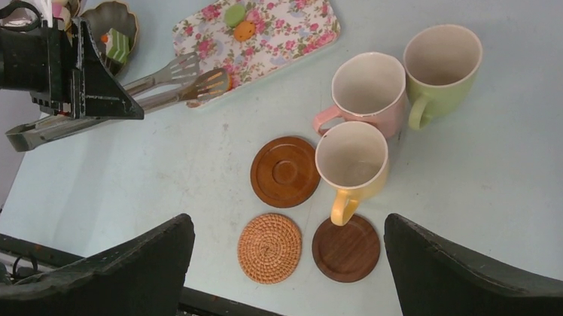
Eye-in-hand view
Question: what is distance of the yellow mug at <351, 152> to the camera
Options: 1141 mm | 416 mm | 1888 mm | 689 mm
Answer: 416 mm

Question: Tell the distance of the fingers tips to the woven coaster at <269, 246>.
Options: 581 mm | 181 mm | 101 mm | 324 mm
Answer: 324 mm

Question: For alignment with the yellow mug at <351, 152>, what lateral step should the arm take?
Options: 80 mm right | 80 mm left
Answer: 80 mm right

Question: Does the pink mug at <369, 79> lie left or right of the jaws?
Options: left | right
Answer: right

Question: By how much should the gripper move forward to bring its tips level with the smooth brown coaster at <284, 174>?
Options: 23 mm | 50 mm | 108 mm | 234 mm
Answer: 234 mm

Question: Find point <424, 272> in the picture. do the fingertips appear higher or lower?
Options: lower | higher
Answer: higher

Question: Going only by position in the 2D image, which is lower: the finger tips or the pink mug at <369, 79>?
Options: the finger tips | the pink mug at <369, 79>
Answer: the finger tips

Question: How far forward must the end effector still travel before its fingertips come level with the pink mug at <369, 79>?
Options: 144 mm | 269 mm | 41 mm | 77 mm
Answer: 269 mm

